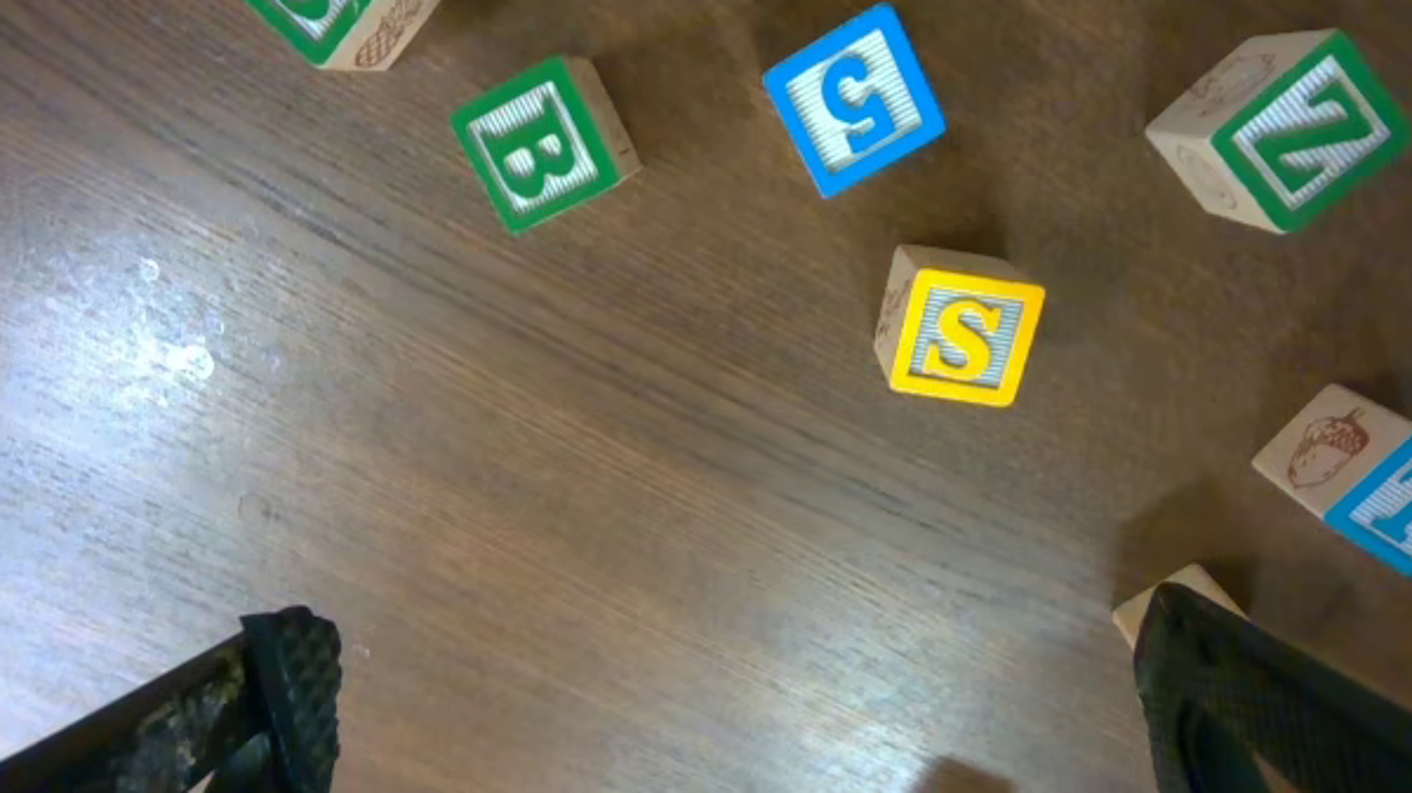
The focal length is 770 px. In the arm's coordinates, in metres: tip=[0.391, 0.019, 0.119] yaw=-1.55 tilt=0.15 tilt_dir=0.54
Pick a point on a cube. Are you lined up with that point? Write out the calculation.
Cube: at (1286, 128)
Where the gripper would land: (744, 351)
Gap right in the image: about 0.111 m
Gap up in the image: about 0.062 m
Image right, in the arm's axes = (cos(yaw), sin(yaw)) = (cos(-1.55), sin(-1.55)) = (0.021, -1.000)
Image up, in the arm's axes = (-sin(yaw), cos(yaw)) = (1.000, 0.021)
Move = gap right * image right + gap up * image up = 0.111 * (0.021, -1.000) + 0.062 * (1.000, 0.021) = (0.064, -0.110) m
Target = tip + move = (0.391, 0.019) + (0.064, -0.110) = (0.455, -0.091) m
Length of the move = sqrt(0.064^2 + (-0.110)^2) = 0.127 m
Lined up (within 0.02 m)? 0.127 >= 0.02, so no
